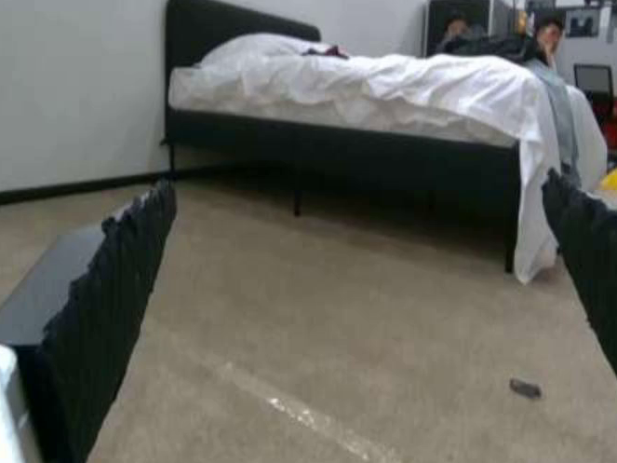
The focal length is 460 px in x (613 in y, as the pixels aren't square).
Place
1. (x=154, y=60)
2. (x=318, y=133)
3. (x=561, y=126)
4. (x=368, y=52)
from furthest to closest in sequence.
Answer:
(x=368, y=52)
(x=154, y=60)
(x=318, y=133)
(x=561, y=126)

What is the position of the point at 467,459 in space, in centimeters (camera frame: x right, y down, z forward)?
(27.4, 29.4, 78.4)

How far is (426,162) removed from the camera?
5.807 ft

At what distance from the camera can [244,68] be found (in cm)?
233.4

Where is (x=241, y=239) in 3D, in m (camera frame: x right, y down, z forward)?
(-0.265, 0.023, 1.826)

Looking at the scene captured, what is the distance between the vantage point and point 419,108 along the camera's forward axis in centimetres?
174.2

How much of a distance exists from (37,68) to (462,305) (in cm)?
205.8

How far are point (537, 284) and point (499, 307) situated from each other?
0.28 metres

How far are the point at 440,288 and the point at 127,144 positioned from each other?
186.9 centimetres

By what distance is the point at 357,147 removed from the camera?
1.95 m

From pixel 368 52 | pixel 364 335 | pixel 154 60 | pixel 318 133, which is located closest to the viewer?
pixel 364 335

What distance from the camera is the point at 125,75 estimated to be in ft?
8.20

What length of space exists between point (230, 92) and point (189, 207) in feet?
1.64

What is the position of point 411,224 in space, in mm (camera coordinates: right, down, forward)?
(489, -24, 2130)

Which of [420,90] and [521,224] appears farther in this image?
[420,90]

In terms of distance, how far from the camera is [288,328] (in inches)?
46.75

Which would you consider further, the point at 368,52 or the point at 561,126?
the point at 368,52

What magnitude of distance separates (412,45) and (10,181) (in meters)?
4.30

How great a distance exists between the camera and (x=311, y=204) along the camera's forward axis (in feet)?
8.00

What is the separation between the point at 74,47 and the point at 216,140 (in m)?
0.77

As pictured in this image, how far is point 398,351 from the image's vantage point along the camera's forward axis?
3.616ft

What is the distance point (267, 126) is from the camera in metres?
2.25

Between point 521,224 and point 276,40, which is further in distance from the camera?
point 276,40
